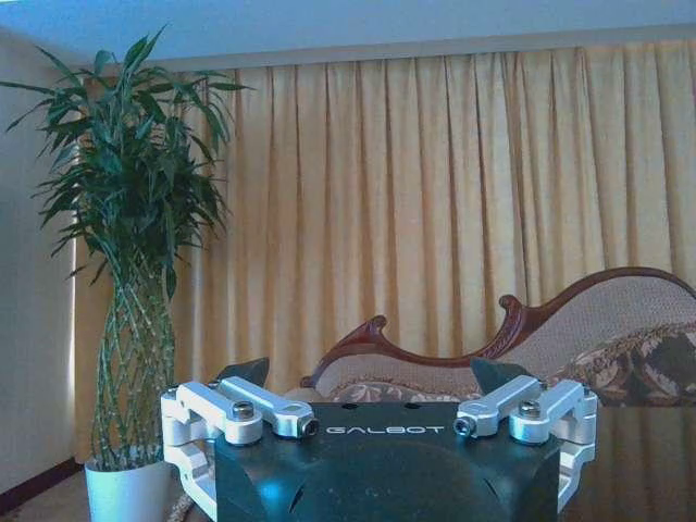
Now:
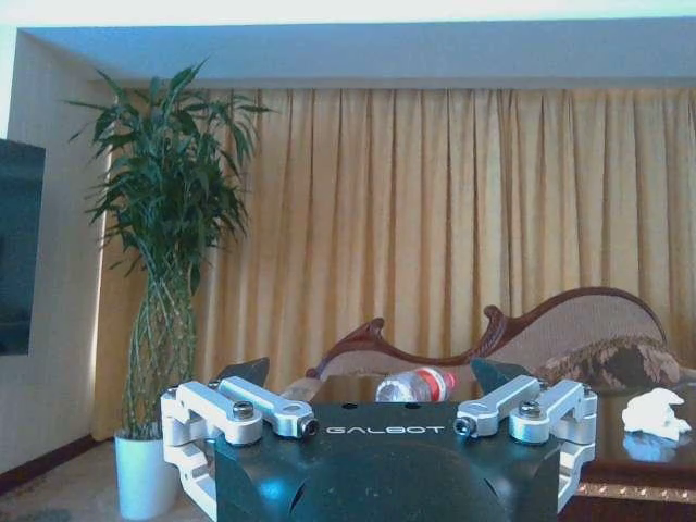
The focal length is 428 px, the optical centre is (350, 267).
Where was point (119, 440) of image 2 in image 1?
[89, 472]
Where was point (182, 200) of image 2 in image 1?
[146, 193]
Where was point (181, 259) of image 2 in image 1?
[150, 260]
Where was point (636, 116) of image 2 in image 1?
[660, 73]
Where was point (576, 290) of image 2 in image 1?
[604, 273]
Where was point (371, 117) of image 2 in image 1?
[361, 93]
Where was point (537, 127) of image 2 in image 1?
[547, 93]
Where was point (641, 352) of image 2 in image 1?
[691, 342]
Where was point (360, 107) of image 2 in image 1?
[348, 81]
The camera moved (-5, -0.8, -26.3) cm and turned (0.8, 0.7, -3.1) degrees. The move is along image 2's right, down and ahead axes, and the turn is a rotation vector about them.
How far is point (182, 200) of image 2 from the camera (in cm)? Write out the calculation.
Match in image 1: (146, 193)
Lens distortion: small
With the camera's turn undone = (146, 193) rotated by (-0.8, -0.7, 3.1) degrees = (144, 188)
Parallax in x = 144 − 182 = -38 px
Pixels from centre = 144 − 350 = -206 px
Depth = (focal length × move right − pixels from centre × move ahead) / parallax = (428 × (-5) − (-206) × (-26.3)) / (-38) = (-2140 − 5417.8) / (-38) = -7557.8 / (-38) = 198.9 cm
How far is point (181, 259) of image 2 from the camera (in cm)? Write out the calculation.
Match in image 1: (150, 260)
Lens distortion: small
With the camera's turn undone = (150, 260) rotated by (-0.8, -0.7, 3.1) degrees = (144, 255)
Parallax in x = 144 − 181 = -37 px
Pixels from centre = 144 − 350 = -206 px
Depth = (focal length × move right − pixels from centre × move ahead) / parallax = (428 × (-5) − (-206) × (-26.3)) / (-37) = (-2140 − 5417.8) / (-37) = -7557.8 / (-37) = 204.3 cm
